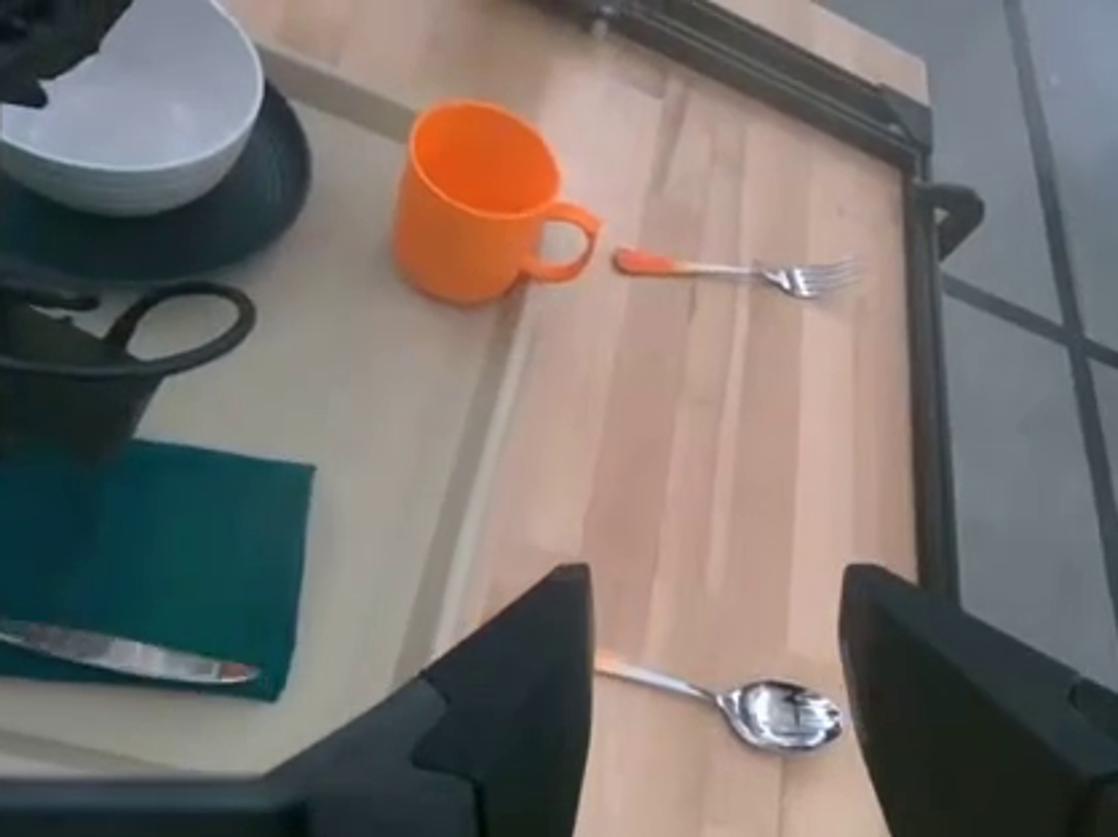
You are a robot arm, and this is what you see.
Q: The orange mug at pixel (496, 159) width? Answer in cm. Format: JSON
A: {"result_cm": 10.1}
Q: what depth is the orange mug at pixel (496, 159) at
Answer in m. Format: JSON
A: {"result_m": 0.521}
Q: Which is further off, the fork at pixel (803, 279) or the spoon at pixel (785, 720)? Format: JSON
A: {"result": "fork"}
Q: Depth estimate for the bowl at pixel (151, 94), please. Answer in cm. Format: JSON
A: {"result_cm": 48.5}
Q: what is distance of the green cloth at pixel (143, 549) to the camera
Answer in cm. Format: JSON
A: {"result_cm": 40.8}
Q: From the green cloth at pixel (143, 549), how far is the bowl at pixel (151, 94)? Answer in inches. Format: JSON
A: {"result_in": 10.5}
